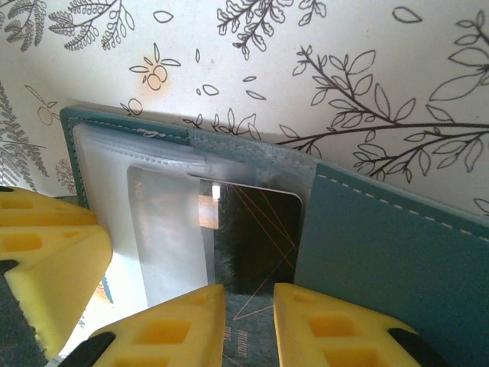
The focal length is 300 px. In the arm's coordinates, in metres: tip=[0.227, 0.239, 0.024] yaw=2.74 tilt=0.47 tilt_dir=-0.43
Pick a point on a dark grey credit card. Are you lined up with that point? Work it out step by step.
Dark grey credit card: pixel (256, 238)
Going straight down, the gripper lands at: (251, 296)
Gap right in the image: about 0.001 m
Gap up in the image: about 0.022 m
Image right, in the arm's axes = (cos(yaw), sin(yaw)) = (cos(2.74), sin(2.74)) = (-0.920, 0.391)
Image up, in the arm's axes = (-sin(yaw), cos(yaw)) = (-0.391, -0.920)
Move = gap right * image right + gap up * image up = 0.001 * (-0.920, 0.391) + 0.022 * (-0.391, -0.920) = (-0.010, -0.020) m
Goal = tip + move = (0.227, 0.239) + (-0.010, -0.020) = (0.217, 0.219) m
Length of the move = sqrt((-0.010)^2 + (-0.020)^2) = 0.022 m
Lined up (within 0.02 m)? 0.022 >= 0.02, so no
